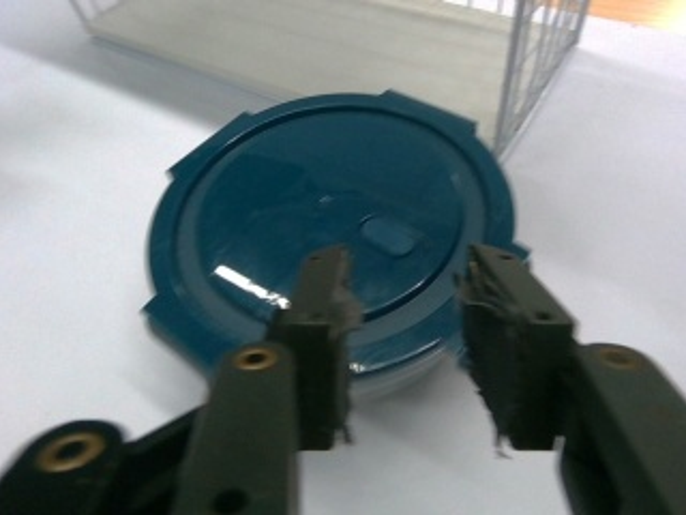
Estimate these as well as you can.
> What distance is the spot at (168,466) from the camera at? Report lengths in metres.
0.07 metres
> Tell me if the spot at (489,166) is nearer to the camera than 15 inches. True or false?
true
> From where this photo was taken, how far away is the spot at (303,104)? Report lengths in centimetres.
23 centimetres
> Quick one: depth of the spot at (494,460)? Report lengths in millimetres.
193 millimetres
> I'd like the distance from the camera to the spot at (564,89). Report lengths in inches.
12 inches
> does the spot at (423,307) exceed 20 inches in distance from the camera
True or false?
false
